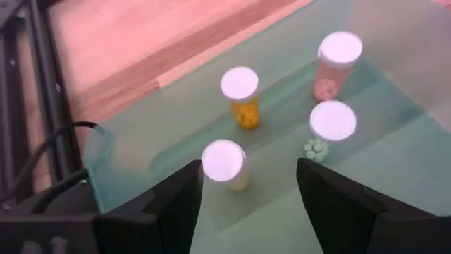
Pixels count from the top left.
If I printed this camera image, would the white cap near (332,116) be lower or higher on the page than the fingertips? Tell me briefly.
In the camera image, the white cap near (332,116) appears higher than the fingertips.
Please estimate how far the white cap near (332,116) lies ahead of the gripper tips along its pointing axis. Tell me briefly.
The axial distance from the jaws to the white cap near (332,116) is 0.041m.
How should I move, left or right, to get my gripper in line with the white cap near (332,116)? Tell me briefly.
Horizontally, the white cap near (332,116) is offset from the gripper to the right.
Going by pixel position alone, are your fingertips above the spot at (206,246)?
Yes.
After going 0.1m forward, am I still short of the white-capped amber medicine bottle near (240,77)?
No
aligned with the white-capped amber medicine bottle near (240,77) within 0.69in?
No
